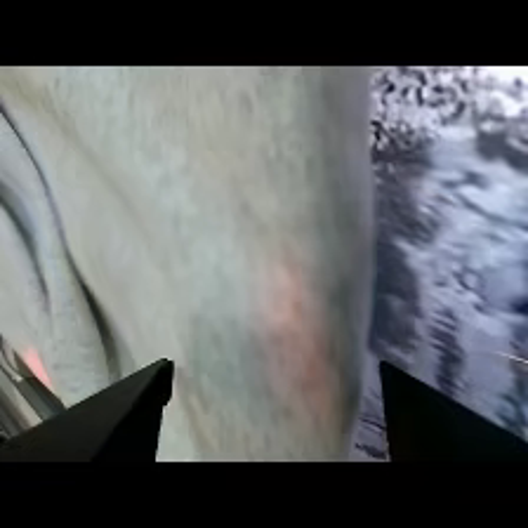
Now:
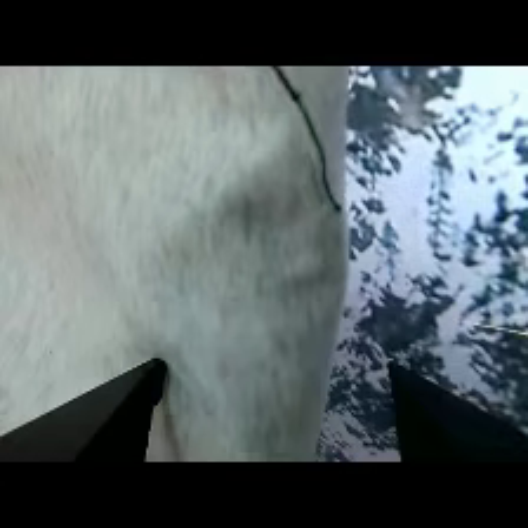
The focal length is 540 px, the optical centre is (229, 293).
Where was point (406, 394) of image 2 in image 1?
on the gripper
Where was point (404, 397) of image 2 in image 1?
on the gripper
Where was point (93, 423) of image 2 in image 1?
on the gripper
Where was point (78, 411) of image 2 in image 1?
on the gripper
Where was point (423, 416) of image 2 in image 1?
on the gripper
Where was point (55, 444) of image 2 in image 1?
on the gripper
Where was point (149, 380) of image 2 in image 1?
on the gripper
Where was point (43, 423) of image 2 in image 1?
on the gripper
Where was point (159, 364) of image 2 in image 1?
on the gripper
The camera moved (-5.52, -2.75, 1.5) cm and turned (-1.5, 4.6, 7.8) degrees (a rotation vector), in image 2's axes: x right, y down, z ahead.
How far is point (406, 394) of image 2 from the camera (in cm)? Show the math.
Match in image 1: it moves with the camera, so can't triangulate
Estimated depth: about 14.6 cm
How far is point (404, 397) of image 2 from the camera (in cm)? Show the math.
Match in image 1: it moves with the camera, so can't triangulate
Estimated depth: about 14.8 cm
